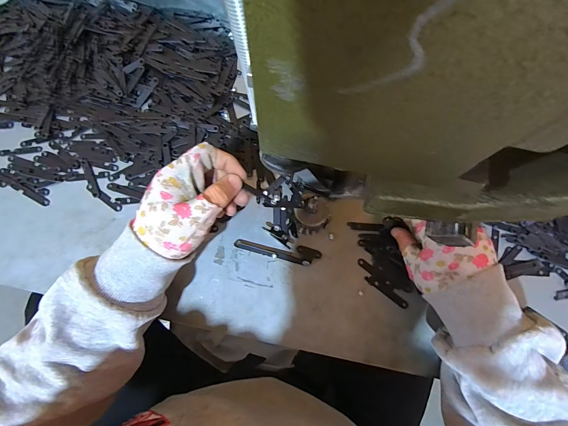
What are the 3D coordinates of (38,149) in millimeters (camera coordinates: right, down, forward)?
(-303, -79, 374)

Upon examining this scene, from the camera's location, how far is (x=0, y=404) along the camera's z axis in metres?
0.235

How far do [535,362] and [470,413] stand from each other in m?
0.068

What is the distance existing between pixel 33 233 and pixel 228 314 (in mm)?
241

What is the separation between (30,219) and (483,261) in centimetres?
48.0

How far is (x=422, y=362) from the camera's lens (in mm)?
322

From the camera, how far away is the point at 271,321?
33.5cm

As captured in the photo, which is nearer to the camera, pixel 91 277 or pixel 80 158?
pixel 91 277

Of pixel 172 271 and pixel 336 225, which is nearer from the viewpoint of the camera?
pixel 172 271

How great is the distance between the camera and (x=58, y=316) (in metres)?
0.243

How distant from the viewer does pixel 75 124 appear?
380 millimetres

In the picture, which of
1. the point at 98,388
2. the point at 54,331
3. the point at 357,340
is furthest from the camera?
the point at 357,340

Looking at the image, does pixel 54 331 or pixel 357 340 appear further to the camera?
pixel 357 340

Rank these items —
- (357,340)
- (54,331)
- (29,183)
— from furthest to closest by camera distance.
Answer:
(29,183) → (357,340) → (54,331)

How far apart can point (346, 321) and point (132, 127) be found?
0.345 m

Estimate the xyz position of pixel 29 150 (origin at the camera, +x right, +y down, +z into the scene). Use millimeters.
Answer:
(-312, -77, 372)

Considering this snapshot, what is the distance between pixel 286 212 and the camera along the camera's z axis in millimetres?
361

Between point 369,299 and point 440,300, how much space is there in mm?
81

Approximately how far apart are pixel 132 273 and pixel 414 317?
0.290m

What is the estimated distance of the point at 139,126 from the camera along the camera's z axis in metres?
0.377

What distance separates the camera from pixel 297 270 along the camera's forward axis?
0.348 metres

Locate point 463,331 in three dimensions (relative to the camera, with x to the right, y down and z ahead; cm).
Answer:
(15.5, 10.2, 26.2)

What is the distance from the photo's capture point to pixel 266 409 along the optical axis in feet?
0.988
